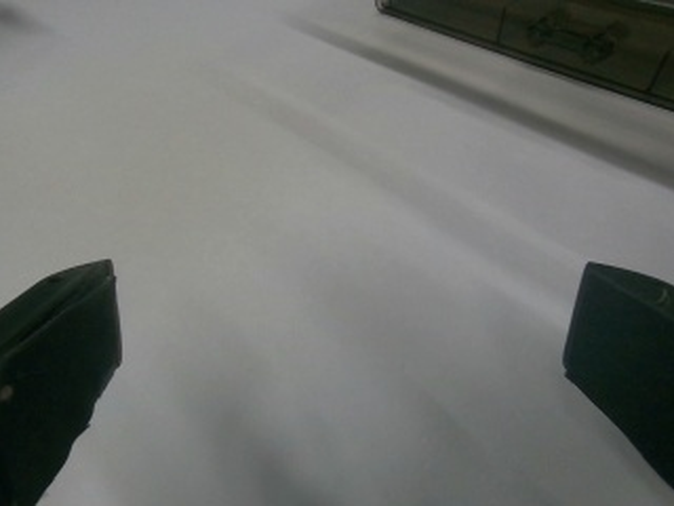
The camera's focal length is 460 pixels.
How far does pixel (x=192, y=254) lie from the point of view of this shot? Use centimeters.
around 17.0 cm

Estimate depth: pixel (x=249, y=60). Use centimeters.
around 25.9 cm

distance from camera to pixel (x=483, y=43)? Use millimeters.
around 243 mm

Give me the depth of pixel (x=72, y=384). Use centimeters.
around 6.8 cm

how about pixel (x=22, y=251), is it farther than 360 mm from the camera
no

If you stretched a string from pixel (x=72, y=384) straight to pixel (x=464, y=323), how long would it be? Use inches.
around 4.4 in

